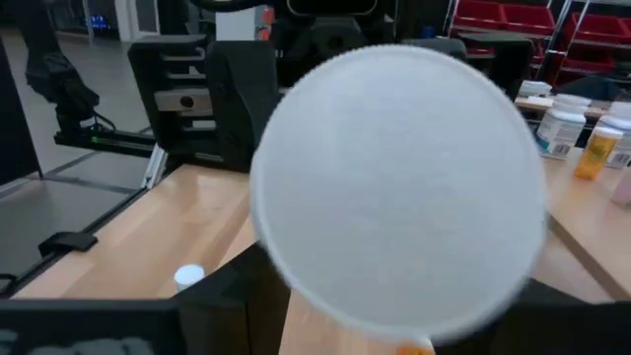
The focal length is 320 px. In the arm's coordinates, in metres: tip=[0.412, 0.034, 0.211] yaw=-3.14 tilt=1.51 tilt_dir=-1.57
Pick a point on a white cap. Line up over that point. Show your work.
White cap: pixel (189, 274)
Where the gripper would land: below the image
Gap right in the image ≈ -0.117 m
Gap up in the image ≈ 0.143 m
Image right, in the arm's axes = (cos(yaw), sin(yaw)) = (cos(-3.14), sin(-3.14)) = (-1.000, -0.002)
Image up, in the arm's axes = (-sin(yaw), cos(yaw)) = (0.002, -1.000)
Move = gap right × image right + gap up × image up = -0.117 × (-1.000, -0.002) + 0.143 × (0.002, -1.000) = (0.117, -0.143) m
New position = tip + move = (0.412, 0.034) + (0.117, -0.143) = (0.529, -0.109) m
Distance to move = √(0.117² + (-0.143)²) = 0.185 m
Lined up to begin with (within 0.02 m)? 0.185 ≥ 0.02, so no
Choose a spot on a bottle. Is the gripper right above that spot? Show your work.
Bottle: pixel (605, 137)
Where the gripper would land: below the image
Gap right in the image ≈ 0.325 m
Gap up in the image ≈ 0.262 m
Image right, in the arm's axes = (cos(yaw), sin(yaw)) = (cos(-3.14), sin(-3.14)) = (-1.000, -0.002)
Image up, in the arm's axes = (-sin(yaw), cos(yaw)) = (0.002, -1.000)
Move = gap right × image right + gap up × image up = 0.325 × (-1.000, -0.002) + 0.262 × (0.002, -1.000) = (-0.324, -0.263) m
New position = tip + move = (0.412, 0.034) + (-0.324, -0.263) = (0.088, -0.229) m
Distance to move = √((-0.324)² + (-0.263)²) = 0.417 m
Lined up (within 0.02 m)? 0.417 ≥ 0.02, so no
